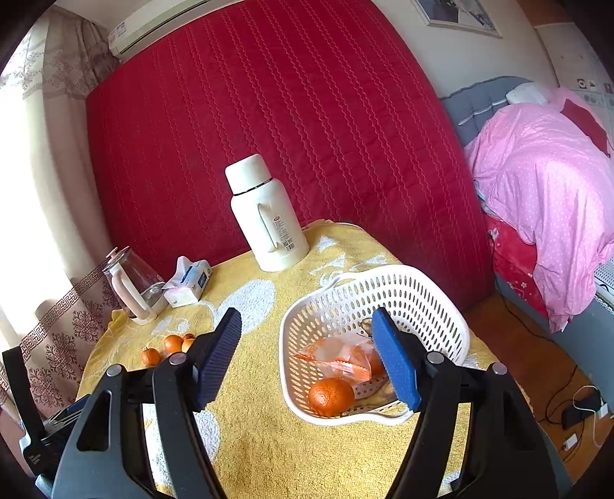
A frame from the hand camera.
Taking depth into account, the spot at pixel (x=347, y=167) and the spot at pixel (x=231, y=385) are 32.9 in apart.
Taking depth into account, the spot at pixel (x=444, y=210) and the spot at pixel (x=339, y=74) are 29.4 in apart.
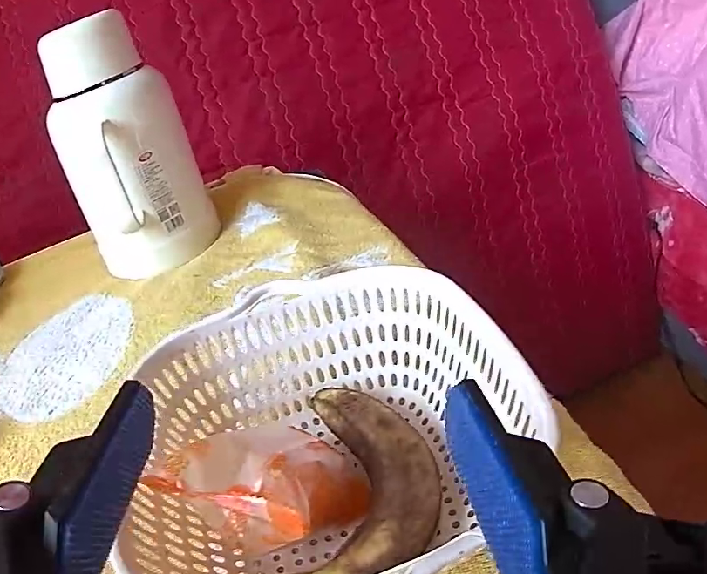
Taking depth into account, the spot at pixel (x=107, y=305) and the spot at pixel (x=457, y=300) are 12.9 in apart.
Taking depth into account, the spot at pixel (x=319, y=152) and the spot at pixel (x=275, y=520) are 30.8 in apart.
